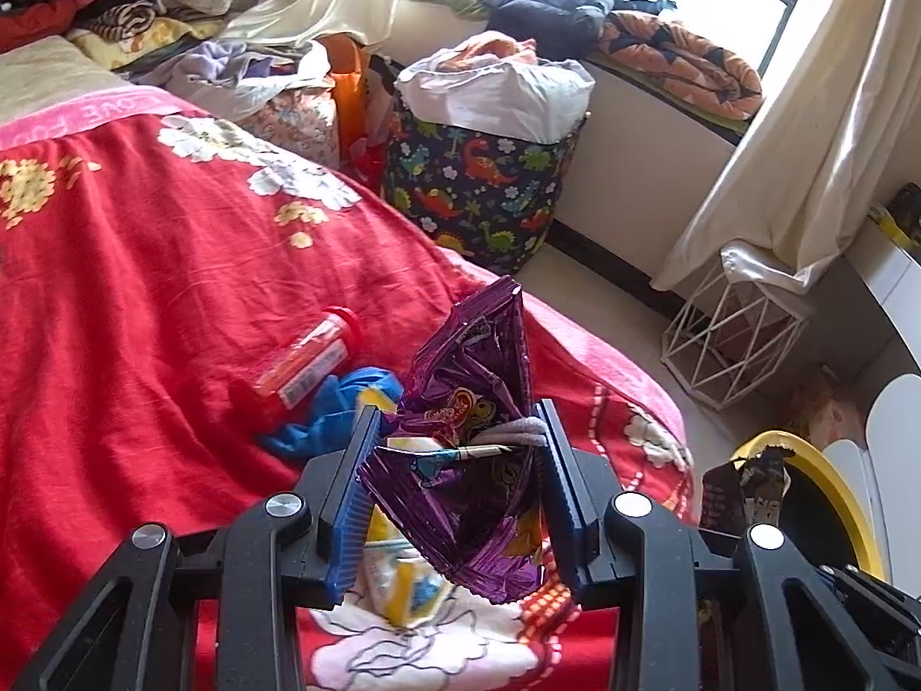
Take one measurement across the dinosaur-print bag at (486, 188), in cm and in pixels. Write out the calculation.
Actual size ≈ 50.6 cm
Opposite edges: (383, 181), (559, 194)
Apparent size = √((559 − 383)² + (194 − 181)²) = 176 px
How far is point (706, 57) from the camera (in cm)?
109.0
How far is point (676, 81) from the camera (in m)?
1.15
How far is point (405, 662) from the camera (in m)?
0.14
